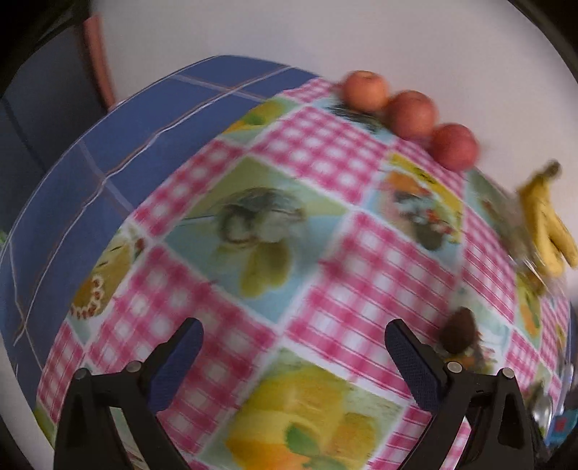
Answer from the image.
Q1. camera to the apples at (412, 113) distance pls
A1. 0.214 meters.

Q2. camera to the dark fruit at (459, 333) distance pls
A2. 0.131 meters.

Q3. camera to point (351, 275) distance pls
A3. 0.168 meters.

